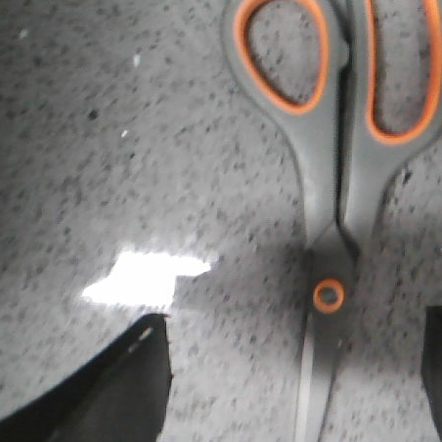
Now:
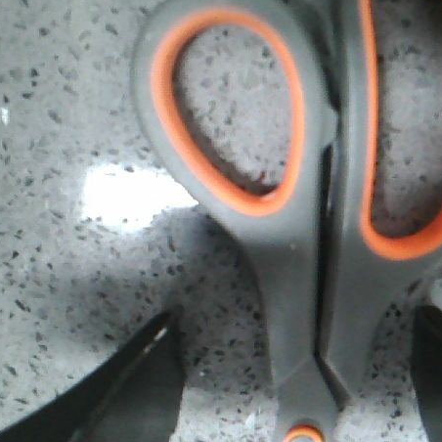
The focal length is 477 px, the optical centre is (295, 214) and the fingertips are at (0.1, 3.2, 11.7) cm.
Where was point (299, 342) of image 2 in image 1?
[325, 209]
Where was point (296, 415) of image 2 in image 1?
[323, 270]
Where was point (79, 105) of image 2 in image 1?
[184, 53]
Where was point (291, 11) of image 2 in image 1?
out of view
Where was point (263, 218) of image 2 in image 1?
[301, 116]
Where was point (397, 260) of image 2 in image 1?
[391, 145]
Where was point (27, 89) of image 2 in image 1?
[153, 43]
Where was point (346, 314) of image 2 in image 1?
[358, 186]
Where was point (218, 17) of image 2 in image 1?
out of view
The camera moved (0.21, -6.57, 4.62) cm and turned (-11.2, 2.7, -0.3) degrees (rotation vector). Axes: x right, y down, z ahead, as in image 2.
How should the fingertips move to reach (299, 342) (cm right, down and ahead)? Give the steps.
Match in image 1: (325, 209)
Lens distortion: small
Without the rotation = (325, 209) rotated by (11.2, -2.7, 0.3) degrees = (303, 115)
Disparity in y = 115 - 342 = -227 px
Pixels from centre = 115 - 214 = -99 px
Depth = (focal length · move down - pixels from centre · move ahead) / disparity = (477 · (-6.57) - (-99) · 4.62) / (-227) = (-3133.89 - (-457.38)) / (-227) = -2676.51 / (-227) = 11.8 cm
Right of the camera = (x - centre x) · depth / focal length = (299 - 295) · 11.8 / 477 = 0.1 cm
Down from the camera = (y - centre y) · depth / focal length = (342 - 214) · 11.8 / 477 = 3.2 cm
Offset = (right, down, depth) - fingertips = (0.1, 3.2, 11.8) - (0.1, 3.2, 11.7) = (0.0, 0.0, 0.1) cm
If I closed now, would that point be between the fingertips? yes
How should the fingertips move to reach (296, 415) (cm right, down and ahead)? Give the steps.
Match in image 1: (323, 270)
Lens distortion: small
Without the rotation = (323, 270) rotated by (11.2, -2.7, 0.3) degrees = (300, 176)
Disparity in y = 176 - 415 = -239 px
Pixels from centre = 176 - 214 = -38 px
Depth = (focal length · move down - pixels from centre · move ahead) / disparity = (477 · (-6.57) - (-38) · 4.62) / (-239) = (-3133.89 - (-175.56)) / (-239) = -2958.33 / (-239) = 12.4 cm
Right of the camera = (x - centre x) · depth / focal length = (296 - 295) · 12.4 / 477 = 0.0 cm
Down from the camera = (y - centre y) · depth / focal length = (415 - 214) · 12.4 / 477 = 5.2 cm
Offset = (right, down, depth) - fingertips = (0.0, 5.2, 12.4) - (0.1, 3.2, 11.7) = (-0.1, 2.0, 0.7) cm
If I closed now, would that point be between the fingertips? no
